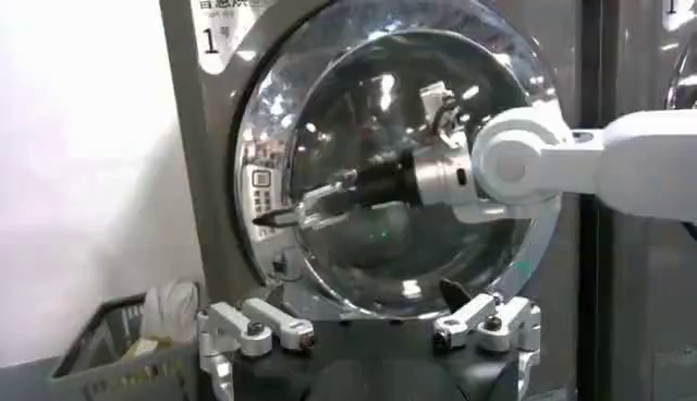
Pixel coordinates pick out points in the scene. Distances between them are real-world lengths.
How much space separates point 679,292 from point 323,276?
73.4 cm

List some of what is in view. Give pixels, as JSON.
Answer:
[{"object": "door", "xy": [376, 315]}]

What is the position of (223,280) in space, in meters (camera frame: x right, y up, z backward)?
(-0.193, -0.126, -0.566)

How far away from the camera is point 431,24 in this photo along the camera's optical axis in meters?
0.515

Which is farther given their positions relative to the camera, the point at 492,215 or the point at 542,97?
the point at 542,97

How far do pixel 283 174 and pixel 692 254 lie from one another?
819mm

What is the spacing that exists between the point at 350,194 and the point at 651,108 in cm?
63.8

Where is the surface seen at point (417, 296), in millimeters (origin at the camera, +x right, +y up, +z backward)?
(114, -153, -571)

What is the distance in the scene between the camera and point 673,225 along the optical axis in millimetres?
698

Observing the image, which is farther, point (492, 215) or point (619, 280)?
point (619, 280)

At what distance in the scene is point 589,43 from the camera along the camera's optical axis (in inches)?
25.64

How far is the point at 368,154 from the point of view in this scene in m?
0.576

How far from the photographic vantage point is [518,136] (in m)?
0.339

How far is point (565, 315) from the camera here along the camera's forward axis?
72.5 cm

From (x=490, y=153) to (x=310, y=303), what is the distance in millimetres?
320

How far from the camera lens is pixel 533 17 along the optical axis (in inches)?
24.13

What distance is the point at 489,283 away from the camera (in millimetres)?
607

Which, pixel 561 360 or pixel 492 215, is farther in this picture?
pixel 561 360
